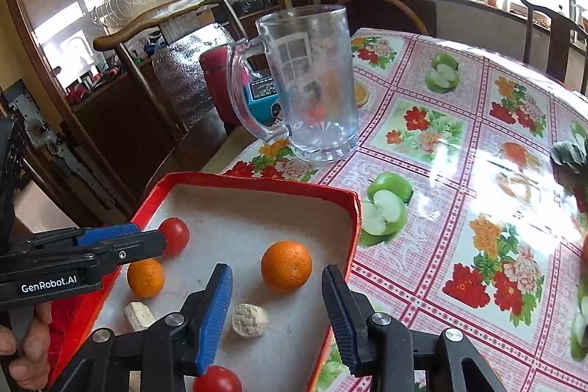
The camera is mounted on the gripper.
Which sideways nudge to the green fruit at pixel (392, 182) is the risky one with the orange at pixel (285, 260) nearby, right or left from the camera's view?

Left

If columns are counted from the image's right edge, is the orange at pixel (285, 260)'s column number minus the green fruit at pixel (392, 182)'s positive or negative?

Positive

